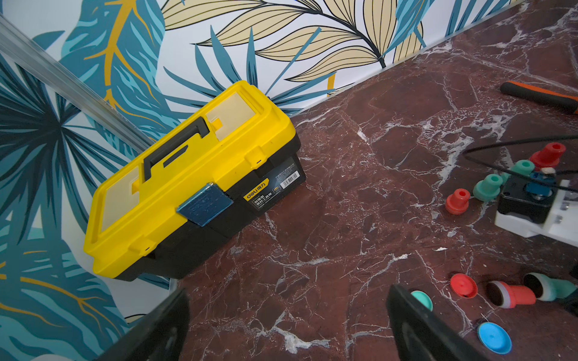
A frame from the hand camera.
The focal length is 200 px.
Okay, pixel (235,159) versus pixel (186,312): which one's closer to the camera?
=> Looks like pixel (186,312).
If you measured straight from pixel (186,312) to pixel (228,19) with a ruler, what would you get? Answer in centimeters.
=> Best guess: 49.1 centimetres.
Camera-to-pixel (228,19) range? Answer in centimeters.
=> 41.4 centimetres or so.
Need the closer of pixel (475,140) and pixel (169,282) to the camera.
=> It's pixel (475,140).
what is distance between pixel (483,134) and pixel (475,140)
Answer in centimeters.
=> Roughly 1.6 centimetres in a straight line.
Pixel (483,134) and pixel (119,106): how much farther off is the second one? Answer in centimeters.
=> It's 12.7 centimetres farther away.
Report the point-to-point distance between pixel (169,282) and pixel (119,106). Answer in centimeters.
=> It comes to 40.9 centimetres.
